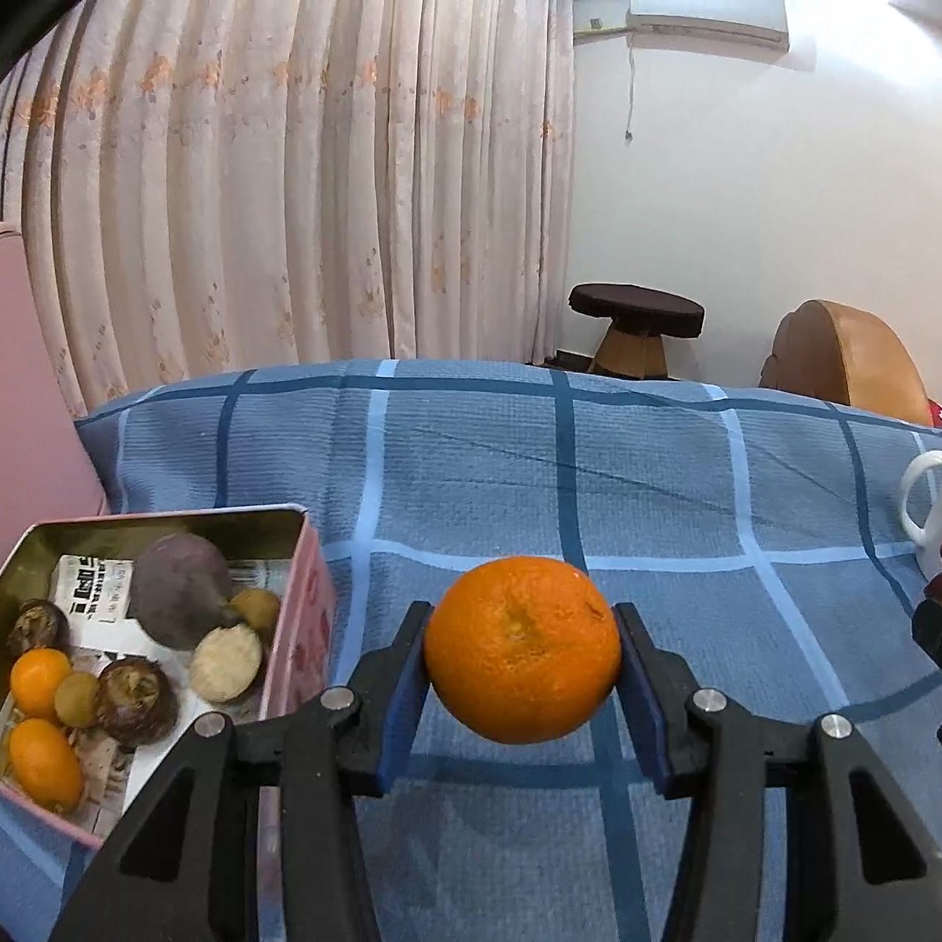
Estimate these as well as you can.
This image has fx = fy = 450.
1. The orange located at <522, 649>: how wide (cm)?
About 4.4 cm.
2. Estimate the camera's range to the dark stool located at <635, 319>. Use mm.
About 1778 mm.
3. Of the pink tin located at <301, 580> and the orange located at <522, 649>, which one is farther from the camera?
The pink tin.
